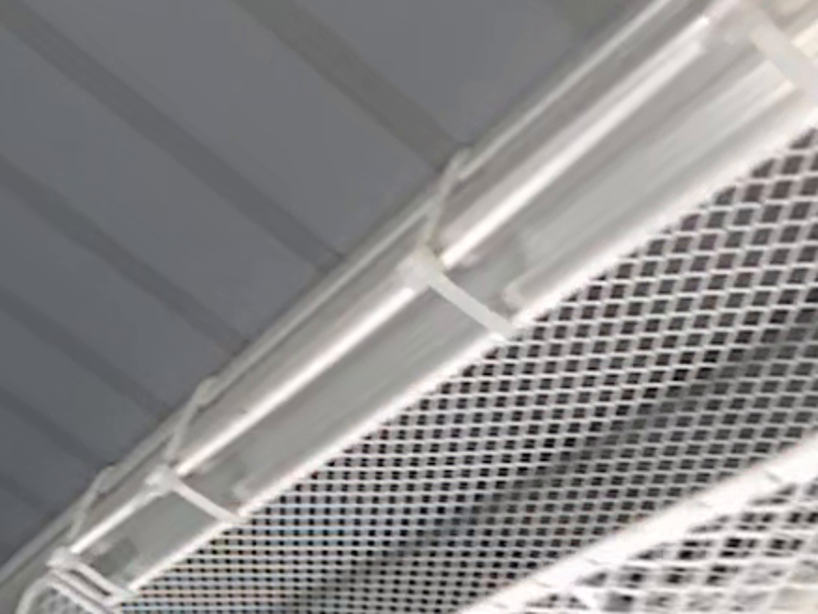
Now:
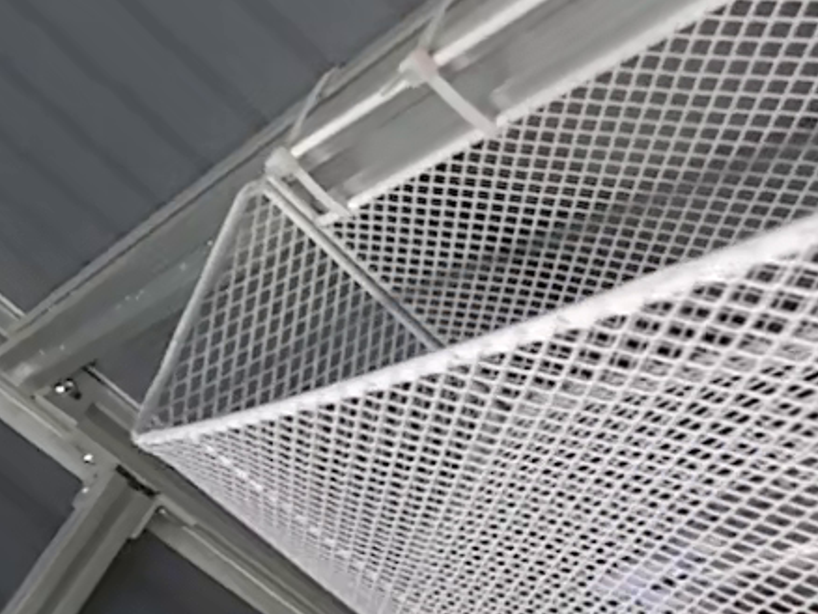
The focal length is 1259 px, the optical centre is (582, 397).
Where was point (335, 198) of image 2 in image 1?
[116, 583]
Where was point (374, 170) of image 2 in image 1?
[148, 555]
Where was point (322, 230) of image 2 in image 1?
[110, 610]
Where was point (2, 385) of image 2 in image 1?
out of view
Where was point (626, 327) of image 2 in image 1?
out of view
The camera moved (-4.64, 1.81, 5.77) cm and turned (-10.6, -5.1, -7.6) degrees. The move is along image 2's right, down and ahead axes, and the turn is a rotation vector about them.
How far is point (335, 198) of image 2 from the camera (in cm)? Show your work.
In image 1: (116, 583)
Lens distortion: small, but non-square pixels can throw off triangulation
Depth by eye ≈ 39.2 cm
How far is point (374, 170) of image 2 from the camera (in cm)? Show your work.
In image 1: (148, 555)
Lens distortion: small, but non-square pixels can throw off triangulation
Depth by eye ≈ 38.1 cm
